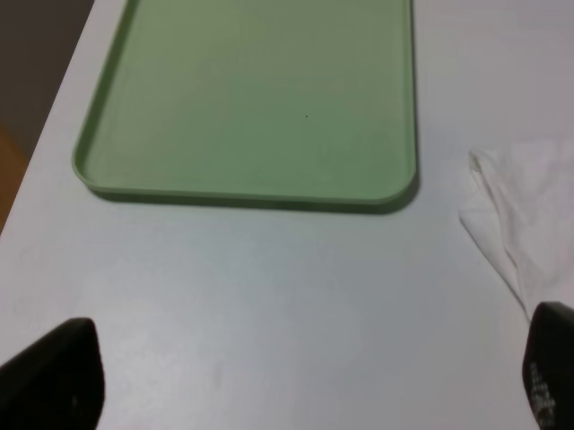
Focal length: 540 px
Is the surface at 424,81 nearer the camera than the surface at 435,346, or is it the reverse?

the surface at 435,346

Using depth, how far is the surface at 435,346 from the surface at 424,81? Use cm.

22.6 centimetres

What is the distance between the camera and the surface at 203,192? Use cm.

38.7 centimetres

